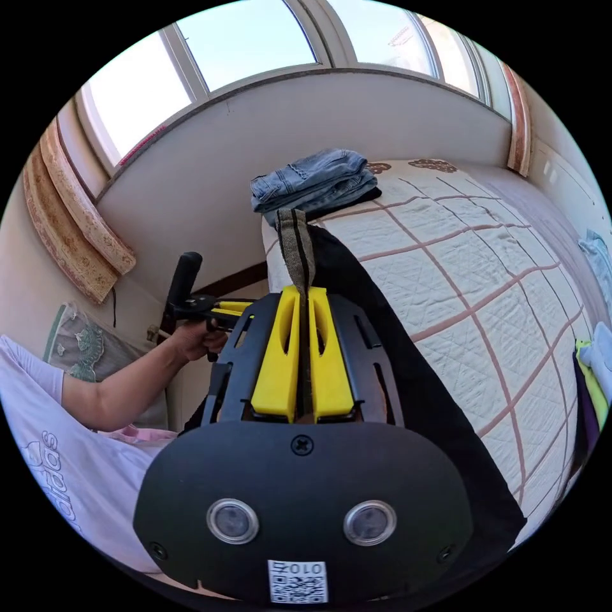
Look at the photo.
Q: Looking at this photo, is the point at <198, 218> or the point at <327, 400> farther from where the picture was taken? Tell me briefly.
A: the point at <198, 218>
Q: Is the point at <361, 240> less than 500 mm from the camera? (Y/N)
A: Y
Q: Between the point at <389, 445> and the point at <218, 176>, how much farther out is the latter (mm)? Tell me briefly.
A: By about 600 mm.
